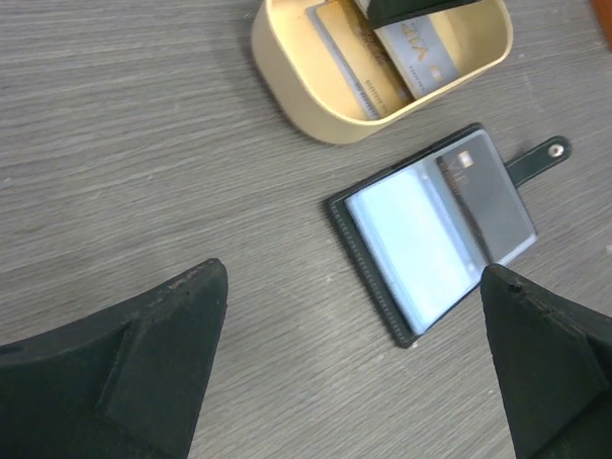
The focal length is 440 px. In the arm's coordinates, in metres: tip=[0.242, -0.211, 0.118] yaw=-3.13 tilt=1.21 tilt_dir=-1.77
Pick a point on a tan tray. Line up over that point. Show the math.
Tan tray: pixel (304, 90)
Going straight down, the gripper lands at: (263, 299)
Gap right in the image ≈ 0.001 m
Gap up in the image ≈ 0.104 m
Image right, in the arm's axes = (cos(yaw), sin(yaw)) = (cos(-3.13), sin(-3.13)) = (-1.000, -0.012)
Image up, in the arm's axes = (-sin(yaw), cos(yaw)) = (0.012, -1.000)
Move = gap right * image right + gap up * image up = 0.001 * (-1.000, -0.012) + 0.104 * (0.012, -1.000) = (0.000, -0.104) m
Target = tip + move = (0.242, -0.211) + (0.000, -0.104) = (0.242, -0.315) m
Distance to move = sqrt(0.000^2 + (-0.104)^2) = 0.104 m
Lined up to begin with (within 0.02 m)? 0.104 >= 0.02, so no
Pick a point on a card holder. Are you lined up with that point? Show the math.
Card holder: pixel (551, 151)
Going straight down, the gripper lands at: (263, 299)
Gap right in the image ≈ 0.215 m
Gap up in the image ≈ 0.125 m
Image right, in the arm's axes = (cos(yaw), sin(yaw)) = (cos(-3.13), sin(-3.13)) = (-1.000, -0.012)
Image up, in the arm's axes = (-sin(yaw), cos(yaw)) = (0.012, -1.000)
Move = gap right * image right + gap up * image up = 0.215 * (-1.000, -0.012) + 0.125 * (0.012, -1.000) = (-0.213, -0.128) m
Target = tip + move = (0.242, -0.211) + (-0.213, -0.128) = (0.029, -0.339) m
Distance to move = sqrt((-0.213)^2 + (-0.128)^2) = 0.249 m
Lined up (within 0.02 m)? 0.249 >= 0.02, so no
